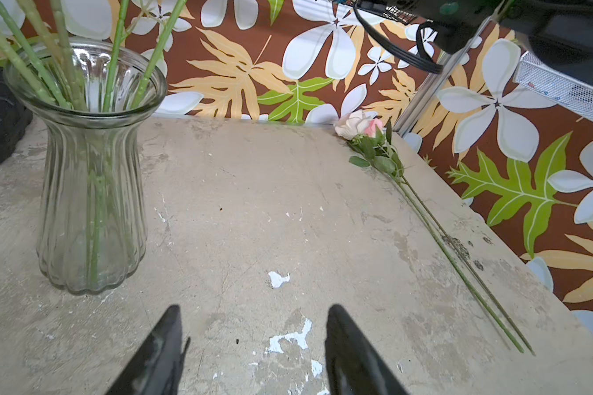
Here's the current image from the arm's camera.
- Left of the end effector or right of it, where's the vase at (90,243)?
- Left.
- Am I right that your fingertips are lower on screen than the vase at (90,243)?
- Yes.
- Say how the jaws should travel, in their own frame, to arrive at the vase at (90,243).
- Left 144 mm; down 94 mm; forward 137 mm.
